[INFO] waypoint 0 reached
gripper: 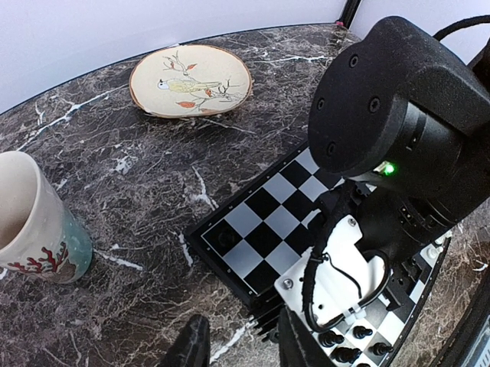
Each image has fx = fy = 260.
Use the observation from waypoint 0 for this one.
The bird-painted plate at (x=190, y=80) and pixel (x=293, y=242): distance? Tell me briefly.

Around 11.9 inches, point to point.

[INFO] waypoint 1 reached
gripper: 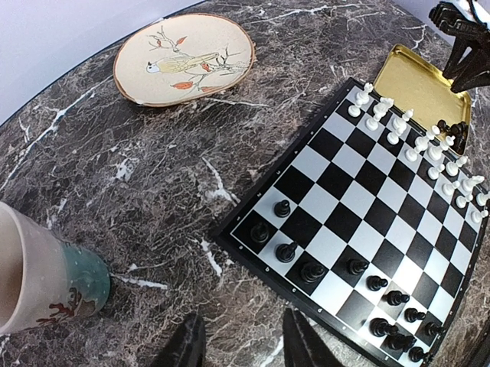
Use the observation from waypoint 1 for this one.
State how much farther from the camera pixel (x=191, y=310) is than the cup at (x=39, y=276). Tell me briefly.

Estimated 4.3 inches.

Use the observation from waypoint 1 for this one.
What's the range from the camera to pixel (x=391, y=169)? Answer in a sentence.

I'd say 10.6 inches.

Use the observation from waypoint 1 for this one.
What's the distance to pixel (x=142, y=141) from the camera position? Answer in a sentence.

Pixel (x=142, y=141) sits about 11.8 inches away.

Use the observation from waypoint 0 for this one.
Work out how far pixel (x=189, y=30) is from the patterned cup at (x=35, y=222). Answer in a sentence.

I'd say 19.8 inches.

